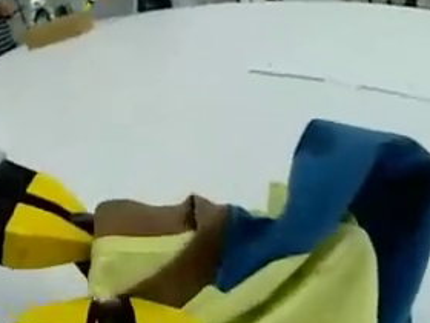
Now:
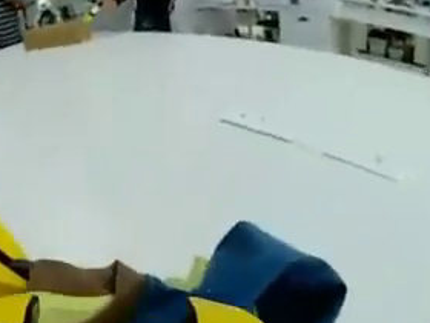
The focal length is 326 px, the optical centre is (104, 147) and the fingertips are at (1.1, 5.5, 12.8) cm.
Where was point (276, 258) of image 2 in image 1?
[363, 144]
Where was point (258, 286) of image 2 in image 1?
[350, 186]
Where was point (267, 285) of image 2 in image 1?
[361, 180]
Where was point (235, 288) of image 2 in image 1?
[325, 198]
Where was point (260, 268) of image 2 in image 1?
[348, 162]
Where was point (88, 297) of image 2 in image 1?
[166, 236]
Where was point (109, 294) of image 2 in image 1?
[190, 230]
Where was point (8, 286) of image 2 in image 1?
[72, 244]
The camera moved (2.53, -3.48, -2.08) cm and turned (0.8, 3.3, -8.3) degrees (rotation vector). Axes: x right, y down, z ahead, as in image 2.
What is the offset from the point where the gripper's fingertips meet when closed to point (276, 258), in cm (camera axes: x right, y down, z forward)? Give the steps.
Match in image 1: (363, 144)
Lens distortion: too large to triangulate
Depth by eye ≈ 14.0 cm
Right of the camera ≈ 8.6 cm
Down from the camera ≈ 5.5 cm
Offset = (right, down, depth) − fingertips = (8.6, 5.5, 14.0) − (1.1, 5.5, 12.8) = (7.5, 0.0, 1.2) cm
Would the fingertips close on that exact spot? no
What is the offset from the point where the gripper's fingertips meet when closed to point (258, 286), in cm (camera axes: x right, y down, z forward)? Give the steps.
Match in image 1: (350, 186)
Lens distortion: too large to triangulate
Depth by eye ≈ 13.6 cm
Right of the camera ≈ 7.5 cm
Down from the camera ≈ 6.8 cm
Offset = (right, down, depth) − fingertips = (7.5, 6.8, 13.6) − (1.1, 5.5, 12.8) = (6.4, 1.3, 0.8) cm
Would the fingertips close on that exact spot? no
